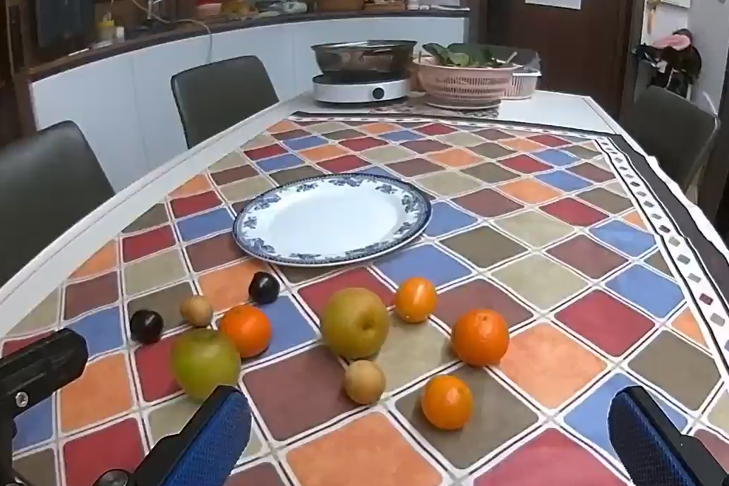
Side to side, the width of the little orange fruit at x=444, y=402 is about 32 mm.
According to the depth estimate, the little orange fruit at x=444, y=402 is 241 mm from the camera.
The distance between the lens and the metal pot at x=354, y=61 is 915 mm.
